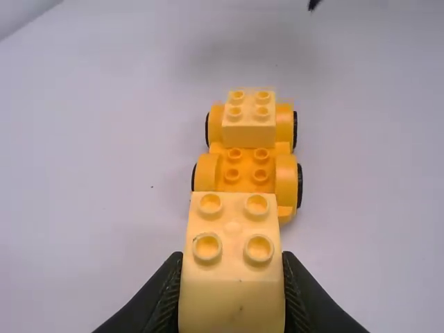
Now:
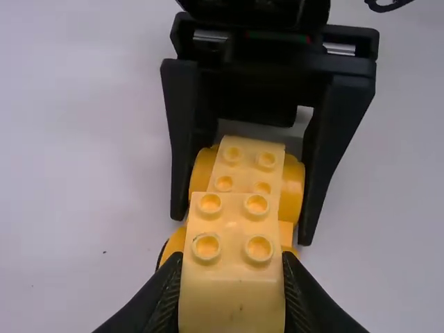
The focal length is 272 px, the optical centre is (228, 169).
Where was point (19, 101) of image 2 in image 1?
[81, 98]
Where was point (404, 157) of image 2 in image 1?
[396, 110]
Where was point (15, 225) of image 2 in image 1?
[86, 175]
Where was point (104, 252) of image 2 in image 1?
[152, 187]
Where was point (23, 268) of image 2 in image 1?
[94, 200]
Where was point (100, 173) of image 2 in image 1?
[145, 138]
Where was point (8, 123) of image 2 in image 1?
[75, 112]
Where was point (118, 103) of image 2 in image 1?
[156, 92]
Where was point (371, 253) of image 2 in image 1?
[368, 177]
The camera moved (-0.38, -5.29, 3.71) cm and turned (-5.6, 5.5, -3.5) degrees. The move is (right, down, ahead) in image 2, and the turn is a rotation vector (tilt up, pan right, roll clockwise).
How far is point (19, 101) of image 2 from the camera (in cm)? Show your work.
Match in image 1: (81, 98)
Lens distortion: small
Without the rotation = (81, 98) rotated by (5.6, -5.5, 3.5) degrees = (45, 53)
Shift in y = 53 - 101 = -48 px
Pixels from centre = 53 - 169 = -116 px
Depth = (focal length × move down - pixels from centre × move ahead) / shift = (272 × (-5.29) - (-116) × 3.71) / (-48) = (-1438.88 - (-430.36)) / (-48) = -1008.52 / (-48) = 21.0 cm
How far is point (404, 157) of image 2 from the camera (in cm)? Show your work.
Match in image 1: (396, 110)
Lens distortion: small
Without the rotation = (396, 110) rotated by (5.6, -5.5, 3.5) degrees = (369, 95)
Shift in y = 95 - 157 = -62 px
Pixels from centre = 95 - 169 = -74 px
Depth = (focal length × move down - pixels from centre × move ahead) / shift = (272 × (-5.29) - (-74) × 3.71) / (-62) = (-1438.88 - (-274.54)) / (-62) = -1164.34 / (-62) = 18.8 cm
